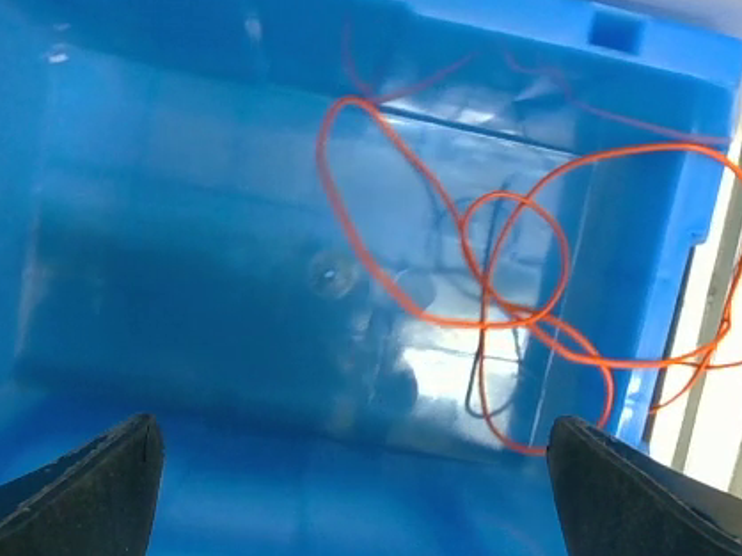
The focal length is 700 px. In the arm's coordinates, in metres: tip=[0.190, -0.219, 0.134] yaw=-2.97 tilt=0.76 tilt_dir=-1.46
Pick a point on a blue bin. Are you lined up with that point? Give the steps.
Blue bin: at (20, 212)
Where the gripper would land if it went straight down: (340, 357)
Offset right in the picture ≈ -0.111 m
Offset up in the picture ≈ 0.056 m
Picture right, in the arm's axes = (cos(yaw), sin(yaw)) = (cos(-2.97), sin(-2.97)) = (-0.985, -0.171)
Picture up, in the arm's axes = (-sin(yaw), cos(yaw)) = (0.171, -0.985)
Move = offset right · picture right + offset up · picture up = -0.111 · (-0.985, -0.171) + 0.056 · (0.171, -0.985) = (0.119, -0.036) m
Goal = tip + move = (0.190, -0.219) + (0.119, -0.036) = (0.309, -0.255) m
Length of the move = √(0.119² + (-0.036)²) = 0.124 m
Lined up (within 0.02 m)? 0.124 ≥ 0.02, so no
